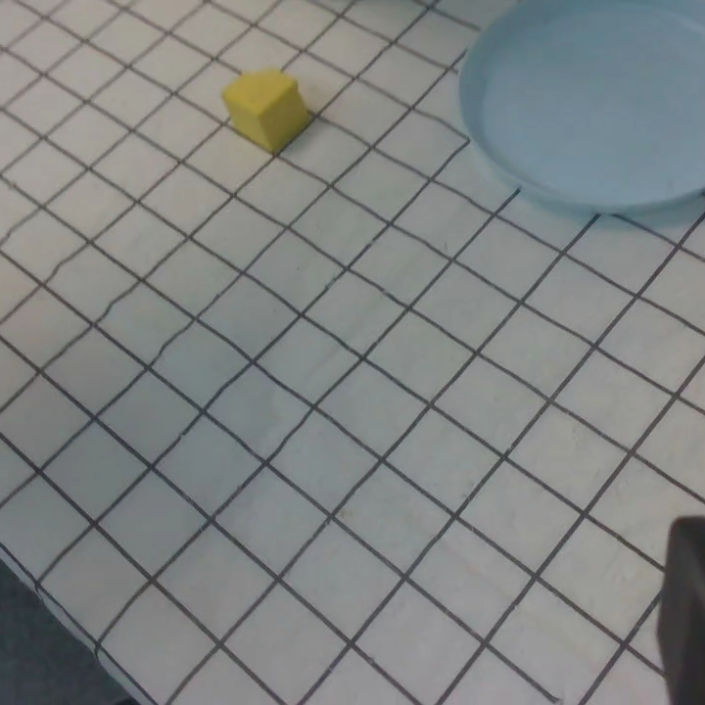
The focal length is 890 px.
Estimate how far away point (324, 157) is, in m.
0.568
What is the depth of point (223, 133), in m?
0.590
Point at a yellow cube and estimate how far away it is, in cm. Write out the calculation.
Pixel: (264, 106)
Edges: (253, 71), (281, 148)
Size in the image = √((281 - 253)² + (148 - 71)²) = 82 px
Physical size ≈ 4.9 cm
Depth = focal length × physical size / size in the image = 890 × 4.9 / 82 = 53.2 cm
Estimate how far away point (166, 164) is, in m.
0.584
